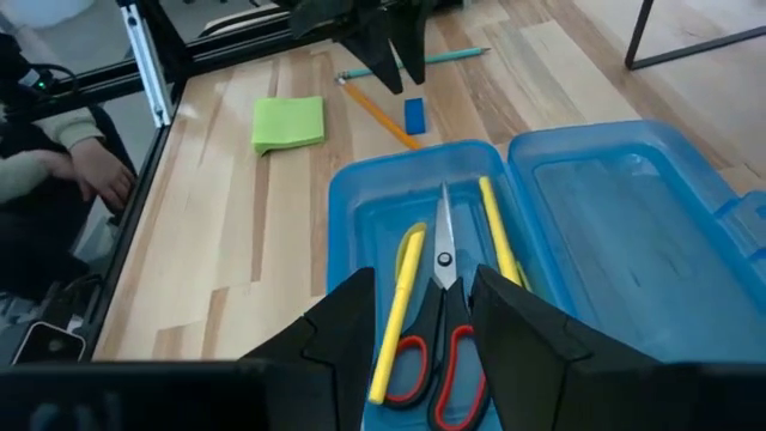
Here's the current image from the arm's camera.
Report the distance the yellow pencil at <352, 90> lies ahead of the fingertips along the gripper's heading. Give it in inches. 16
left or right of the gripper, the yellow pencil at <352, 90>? left
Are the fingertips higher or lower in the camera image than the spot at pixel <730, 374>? higher
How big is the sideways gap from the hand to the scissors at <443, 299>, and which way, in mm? right: 29
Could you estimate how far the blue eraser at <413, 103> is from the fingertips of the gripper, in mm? 351
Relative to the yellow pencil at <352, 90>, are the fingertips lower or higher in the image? lower
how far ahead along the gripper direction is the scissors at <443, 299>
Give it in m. 0.14
